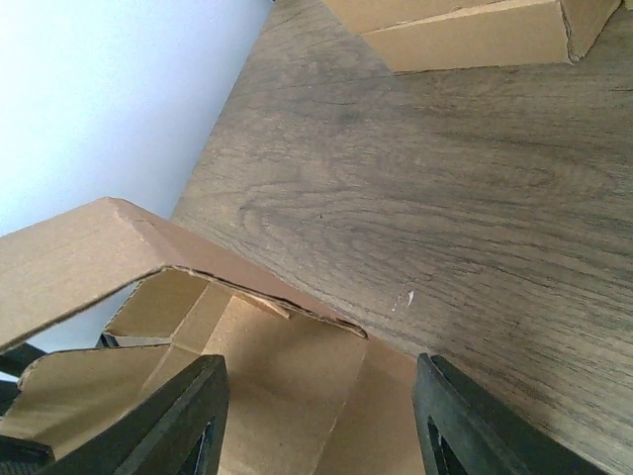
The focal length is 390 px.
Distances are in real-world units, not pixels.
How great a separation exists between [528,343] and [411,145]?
0.654 feet

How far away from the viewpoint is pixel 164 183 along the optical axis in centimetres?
71.7

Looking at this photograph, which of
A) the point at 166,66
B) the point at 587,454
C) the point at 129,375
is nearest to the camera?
the point at 129,375

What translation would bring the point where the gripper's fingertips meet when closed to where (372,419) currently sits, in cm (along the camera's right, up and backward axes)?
(1.5, -1.8, -1.7)

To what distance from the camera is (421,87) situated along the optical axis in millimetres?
378

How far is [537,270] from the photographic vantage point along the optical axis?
9.87 inches

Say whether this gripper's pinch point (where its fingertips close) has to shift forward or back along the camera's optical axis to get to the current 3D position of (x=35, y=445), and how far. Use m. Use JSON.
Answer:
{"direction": "forward", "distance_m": 0.039}

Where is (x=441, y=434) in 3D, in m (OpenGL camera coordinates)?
(0.027, -0.043, -0.083)

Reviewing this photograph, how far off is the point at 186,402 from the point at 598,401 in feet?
0.759

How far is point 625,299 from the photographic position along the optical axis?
0.705 feet

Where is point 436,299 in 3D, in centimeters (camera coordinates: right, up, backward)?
(9.2, -4.7, -29.1)

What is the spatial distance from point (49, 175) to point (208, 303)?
23.13 inches

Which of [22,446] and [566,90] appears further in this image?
[566,90]

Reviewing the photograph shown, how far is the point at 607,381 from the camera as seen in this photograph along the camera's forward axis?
0.682 feet

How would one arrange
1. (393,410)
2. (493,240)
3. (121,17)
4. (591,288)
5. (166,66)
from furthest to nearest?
(166,66) > (121,17) > (493,240) > (591,288) > (393,410)

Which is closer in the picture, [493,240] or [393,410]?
[393,410]

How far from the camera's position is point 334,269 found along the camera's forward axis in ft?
1.221

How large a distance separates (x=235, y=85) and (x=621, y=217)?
24.27 inches

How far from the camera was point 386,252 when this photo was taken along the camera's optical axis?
33.8 cm

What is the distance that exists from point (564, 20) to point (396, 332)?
0.246 metres

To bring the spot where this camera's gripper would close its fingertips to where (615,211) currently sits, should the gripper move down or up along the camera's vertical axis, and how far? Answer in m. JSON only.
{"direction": "up", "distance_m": 0.050}

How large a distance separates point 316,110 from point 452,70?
0.179 metres

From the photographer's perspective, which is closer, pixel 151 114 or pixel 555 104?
pixel 555 104

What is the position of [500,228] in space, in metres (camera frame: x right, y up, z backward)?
(0.134, 0.007, -0.277)

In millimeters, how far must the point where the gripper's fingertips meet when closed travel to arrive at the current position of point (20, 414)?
120

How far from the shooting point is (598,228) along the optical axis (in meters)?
0.235

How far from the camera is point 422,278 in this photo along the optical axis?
305 mm
